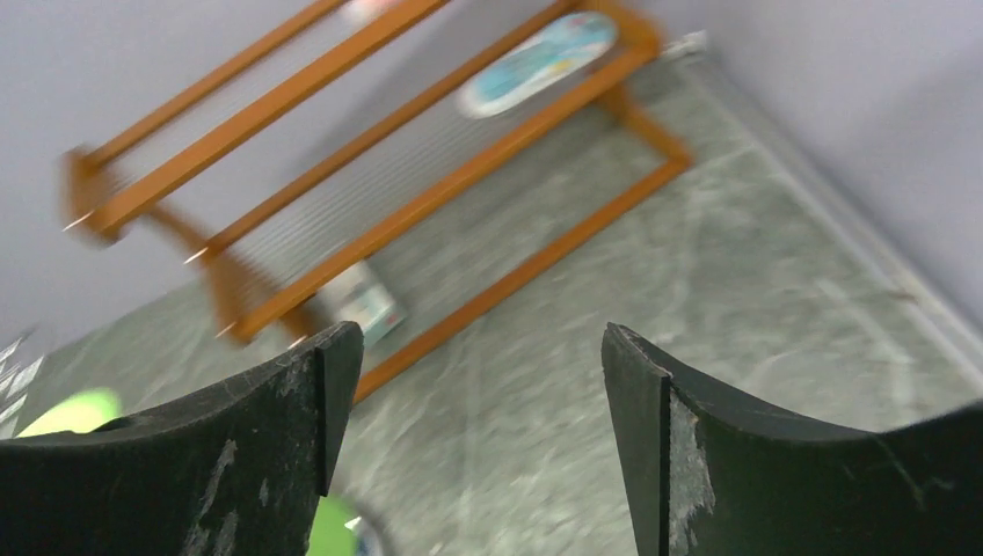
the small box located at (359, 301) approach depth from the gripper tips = 26 cm
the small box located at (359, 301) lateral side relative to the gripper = Left
